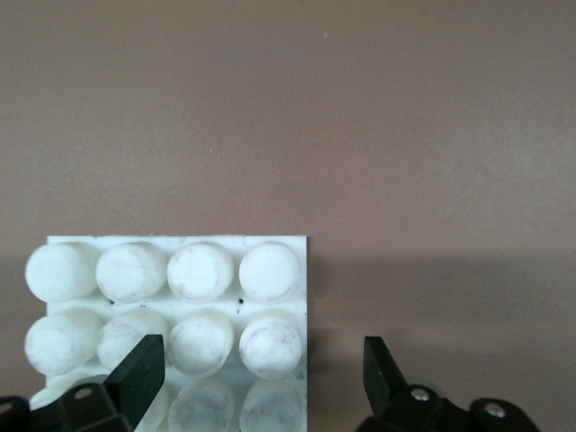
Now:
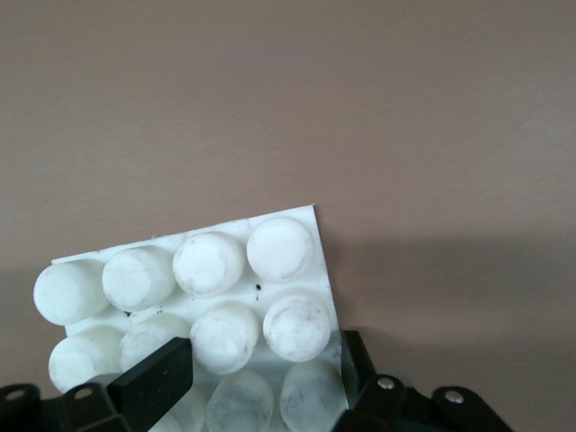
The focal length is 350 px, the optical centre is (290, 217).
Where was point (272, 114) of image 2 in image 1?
[103, 151]
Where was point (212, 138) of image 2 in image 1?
[48, 167]
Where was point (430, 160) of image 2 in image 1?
[237, 204]
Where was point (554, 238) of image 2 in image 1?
[339, 282]
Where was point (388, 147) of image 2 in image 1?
[202, 189]
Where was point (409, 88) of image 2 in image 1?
[225, 138]
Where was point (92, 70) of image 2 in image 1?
out of view
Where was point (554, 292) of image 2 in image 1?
[335, 329]
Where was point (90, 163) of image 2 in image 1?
out of view
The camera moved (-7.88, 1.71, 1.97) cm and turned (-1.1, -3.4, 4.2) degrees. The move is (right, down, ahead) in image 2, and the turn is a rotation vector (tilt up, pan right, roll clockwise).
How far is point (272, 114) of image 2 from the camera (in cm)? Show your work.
In image 1: (103, 151)
Lens distortion: small
Without the rotation = (103, 151) rotated by (1.1, 3.4, -4.2) degrees = (124, 159)
Parallax in x = 124 - 272 = -148 px
Pixels from centre = 124 - 290 = -166 px
Depth = (focal length × move right - pixels from centre × move ahead) / parallax = (350 × (-7.88) - (-166) × 1.97) / (-148) = (-2758 - (-327.02)) / (-148) = -2430.98 / (-148) = 16.4 cm
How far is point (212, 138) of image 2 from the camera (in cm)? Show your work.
In image 1: (48, 167)
Lens distortion: small
Without the rotation = (48, 167) rotated by (1.1, 3.4, -4.2) degrees = (74, 179)
Parallax in x = 74 - 212 = -138 px
Pixels from centre = 74 - 290 = -216 px
Depth = (focal length × move right - pixels from centre × move ahead) / parallax = (350 × (-7.88) - (-216) × 1.97) / (-138) = (-2758 - (-425.52)) / (-138) = -2332.48 / (-138) = 16.9 cm
